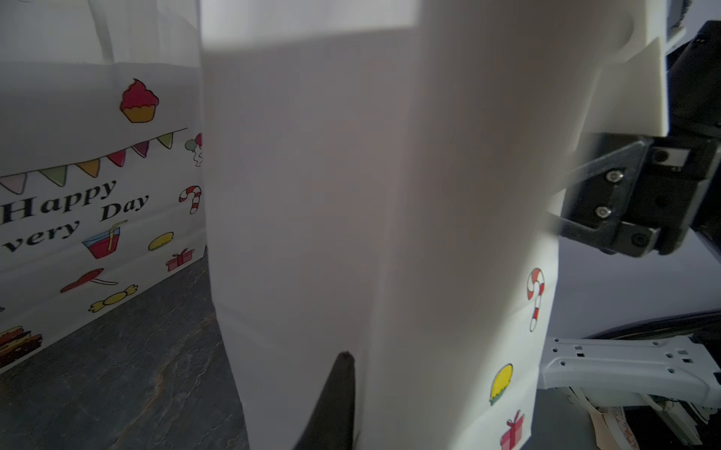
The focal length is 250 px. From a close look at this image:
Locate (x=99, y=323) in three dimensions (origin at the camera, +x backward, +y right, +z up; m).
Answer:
(-0.266, -0.279, -0.101)

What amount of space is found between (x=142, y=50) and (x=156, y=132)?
0.149 ft

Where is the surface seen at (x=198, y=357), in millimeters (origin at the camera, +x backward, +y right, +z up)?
(-295, -193, -149)

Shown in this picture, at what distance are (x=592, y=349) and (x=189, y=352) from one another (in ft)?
1.732

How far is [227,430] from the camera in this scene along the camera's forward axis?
0.905 ft

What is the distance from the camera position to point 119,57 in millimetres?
136

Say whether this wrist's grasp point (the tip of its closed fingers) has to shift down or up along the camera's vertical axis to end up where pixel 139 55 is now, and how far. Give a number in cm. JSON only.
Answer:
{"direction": "up", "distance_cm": 13.8}

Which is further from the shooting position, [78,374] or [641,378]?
[641,378]

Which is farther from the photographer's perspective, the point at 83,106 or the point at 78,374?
the point at 78,374

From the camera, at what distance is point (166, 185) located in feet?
0.683

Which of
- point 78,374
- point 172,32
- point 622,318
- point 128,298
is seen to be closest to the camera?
point 172,32

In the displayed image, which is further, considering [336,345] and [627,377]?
[627,377]

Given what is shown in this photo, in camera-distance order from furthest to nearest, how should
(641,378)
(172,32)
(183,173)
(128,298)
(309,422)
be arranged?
(641,378) > (128,298) > (183,173) > (172,32) > (309,422)

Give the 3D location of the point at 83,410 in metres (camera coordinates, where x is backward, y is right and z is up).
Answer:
(-0.232, -0.258, -0.162)

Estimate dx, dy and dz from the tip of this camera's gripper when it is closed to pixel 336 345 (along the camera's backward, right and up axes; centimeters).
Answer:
(-2.6, -1.3, -0.5)

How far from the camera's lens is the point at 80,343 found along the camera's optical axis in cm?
25.2

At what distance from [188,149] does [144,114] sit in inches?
1.73

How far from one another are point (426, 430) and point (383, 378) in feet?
0.062

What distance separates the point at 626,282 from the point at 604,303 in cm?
7.0

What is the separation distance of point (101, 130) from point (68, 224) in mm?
71

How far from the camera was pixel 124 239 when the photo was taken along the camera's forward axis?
0.215m

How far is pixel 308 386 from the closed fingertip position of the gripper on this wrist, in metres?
0.056

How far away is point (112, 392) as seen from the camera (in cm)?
24.7

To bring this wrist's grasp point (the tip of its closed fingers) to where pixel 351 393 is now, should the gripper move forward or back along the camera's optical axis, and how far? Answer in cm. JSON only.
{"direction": "back", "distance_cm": 2.2}

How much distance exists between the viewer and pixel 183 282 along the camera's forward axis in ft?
1.072

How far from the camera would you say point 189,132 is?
0.620 ft

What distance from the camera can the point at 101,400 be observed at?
0.789 feet
